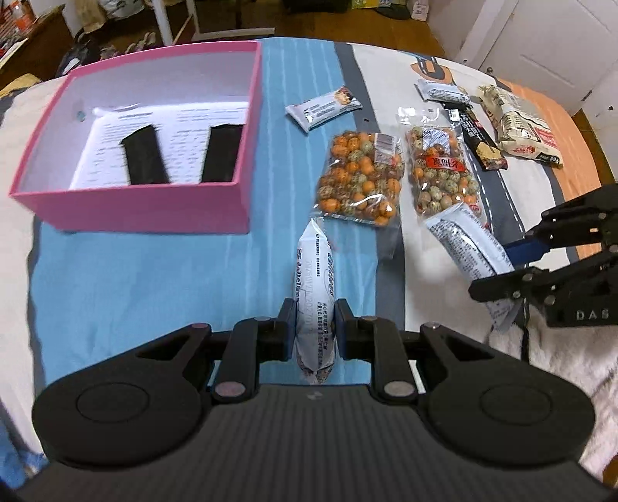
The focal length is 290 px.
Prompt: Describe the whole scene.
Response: Two black grippers reach over a surface covered with blue, white, grey and orange striped fabric, each near or holding a pale packet. An open pink box sits at the upper left, and several snack-like packages lie toward the upper right. A wooden floor and part of a white door show in the background.

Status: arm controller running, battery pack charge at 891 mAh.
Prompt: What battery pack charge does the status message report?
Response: The status message reports a charge of 891 mAh.

Prompt: Please estimate how far pixel (323, 279) lies from the pink box seen at (155, 209). [mm]
Response: Measured in 3D, the distance from pixel (323, 279) to the pink box seen at (155, 209) is 184 mm.

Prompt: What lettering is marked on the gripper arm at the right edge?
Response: The letters "DAS" are marked on it in a light colour.

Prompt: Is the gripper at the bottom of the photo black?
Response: Yes, it is black.

Prompt: I need to know: is the pink box seen at (155, 209) nearer the camera than pixel (432, 60) is? True or false?
Response: True.

